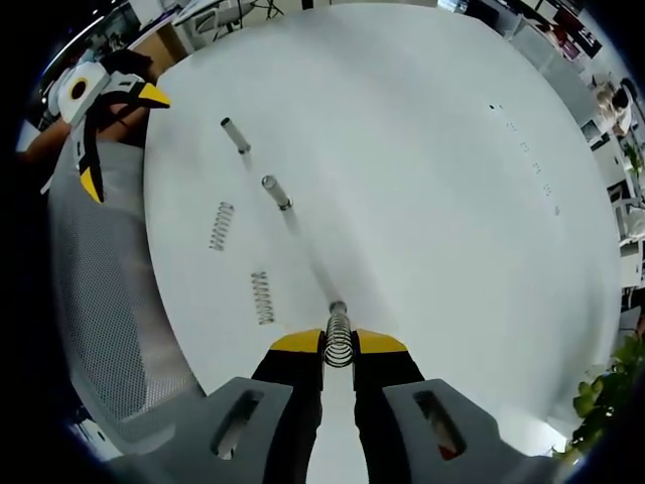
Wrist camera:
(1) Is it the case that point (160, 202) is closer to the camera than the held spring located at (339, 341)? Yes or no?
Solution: No
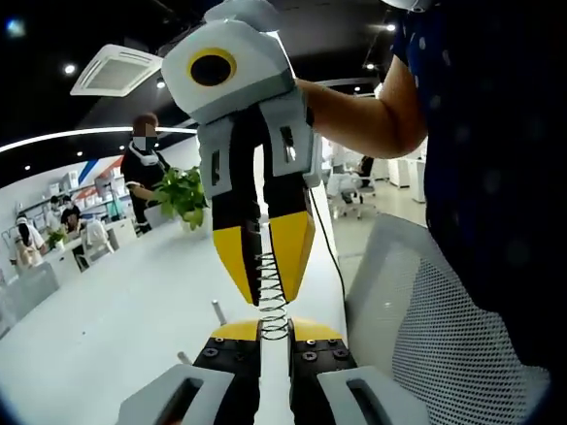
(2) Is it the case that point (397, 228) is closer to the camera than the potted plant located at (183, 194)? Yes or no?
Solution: Yes
